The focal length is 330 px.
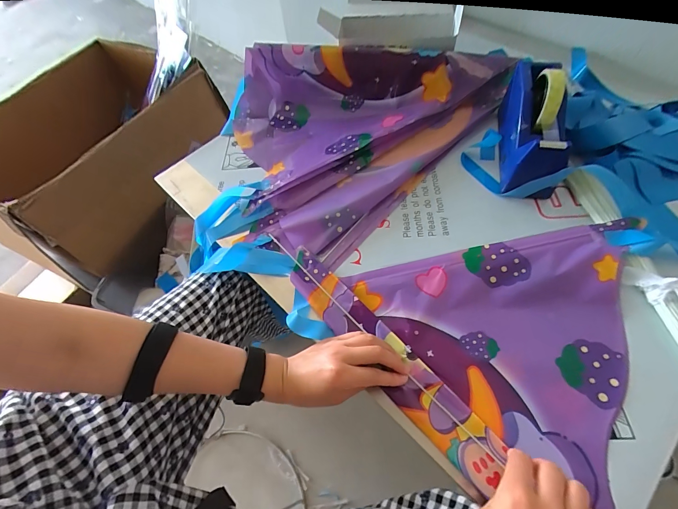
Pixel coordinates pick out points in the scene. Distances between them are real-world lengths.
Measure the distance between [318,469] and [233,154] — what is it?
68.8cm

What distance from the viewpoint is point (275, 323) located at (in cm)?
66.1

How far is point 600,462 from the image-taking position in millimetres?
330

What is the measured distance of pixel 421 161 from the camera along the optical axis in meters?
0.535

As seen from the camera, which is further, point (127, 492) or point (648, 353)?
point (648, 353)

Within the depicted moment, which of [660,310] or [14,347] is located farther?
[660,310]

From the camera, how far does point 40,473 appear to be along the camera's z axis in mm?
281

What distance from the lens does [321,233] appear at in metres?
0.483

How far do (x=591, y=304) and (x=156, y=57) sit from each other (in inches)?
48.29

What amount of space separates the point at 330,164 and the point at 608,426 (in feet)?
1.571

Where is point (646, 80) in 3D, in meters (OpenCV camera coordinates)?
(0.717, -0.405, 0.764)

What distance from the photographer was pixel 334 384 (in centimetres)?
34.4

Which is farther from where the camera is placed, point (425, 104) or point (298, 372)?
point (425, 104)

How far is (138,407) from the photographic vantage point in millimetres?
356

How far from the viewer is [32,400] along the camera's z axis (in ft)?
1.117

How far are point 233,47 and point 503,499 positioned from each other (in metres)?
1.784

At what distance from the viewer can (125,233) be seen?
98.3 cm

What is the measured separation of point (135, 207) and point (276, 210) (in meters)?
0.664

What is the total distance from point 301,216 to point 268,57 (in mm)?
310

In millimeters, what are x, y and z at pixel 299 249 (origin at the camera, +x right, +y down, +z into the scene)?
(-58, -7, 481)

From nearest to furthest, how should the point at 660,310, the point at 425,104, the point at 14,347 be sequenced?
the point at 14,347 → the point at 660,310 → the point at 425,104

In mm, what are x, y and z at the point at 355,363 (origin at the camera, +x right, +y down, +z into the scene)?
(18, 120, 360)

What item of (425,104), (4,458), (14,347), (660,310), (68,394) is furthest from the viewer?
(425,104)
